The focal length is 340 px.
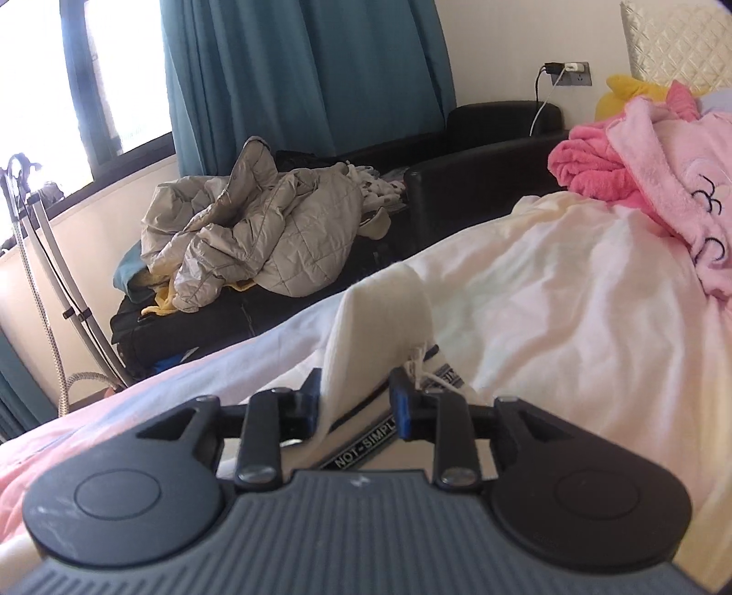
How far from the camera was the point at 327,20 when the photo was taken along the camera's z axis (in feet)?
3.401

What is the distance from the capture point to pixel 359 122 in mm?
1271

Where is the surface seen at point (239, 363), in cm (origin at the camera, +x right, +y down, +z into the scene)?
(-8.7, 5.0, 23.7)

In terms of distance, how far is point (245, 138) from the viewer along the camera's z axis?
3.590 ft

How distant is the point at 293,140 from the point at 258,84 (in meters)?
0.267

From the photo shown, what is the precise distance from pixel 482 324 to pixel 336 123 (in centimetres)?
122.5

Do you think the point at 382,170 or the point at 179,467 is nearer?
the point at 179,467

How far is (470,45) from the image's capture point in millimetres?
1137

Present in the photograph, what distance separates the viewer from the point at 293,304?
0.815m

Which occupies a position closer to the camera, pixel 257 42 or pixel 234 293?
pixel 234 293

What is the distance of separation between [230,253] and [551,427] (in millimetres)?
787

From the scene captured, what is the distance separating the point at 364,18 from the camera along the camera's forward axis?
1.081 meters

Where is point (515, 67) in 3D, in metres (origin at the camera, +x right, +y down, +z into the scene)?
(0.614, -0.889, 1.010)

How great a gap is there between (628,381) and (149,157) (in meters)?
1.485

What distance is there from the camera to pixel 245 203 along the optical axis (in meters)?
0.827

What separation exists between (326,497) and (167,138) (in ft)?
4.729

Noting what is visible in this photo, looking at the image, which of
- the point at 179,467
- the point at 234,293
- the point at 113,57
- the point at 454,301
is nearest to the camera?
the point at 179,467

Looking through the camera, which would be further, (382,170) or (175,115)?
(382,170)

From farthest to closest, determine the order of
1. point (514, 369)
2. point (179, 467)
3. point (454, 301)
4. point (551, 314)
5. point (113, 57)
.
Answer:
1. point (113, 57)
2. point (454, 301)
3. point (551, 314)
4. point (514, 369)
5. point (179, 467)

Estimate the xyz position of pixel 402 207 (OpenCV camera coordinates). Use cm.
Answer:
(13.1, -26.2, 99.1)

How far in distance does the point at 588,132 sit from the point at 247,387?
1.766 ft

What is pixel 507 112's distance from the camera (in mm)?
1061

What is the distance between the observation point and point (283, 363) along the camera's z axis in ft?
0.763
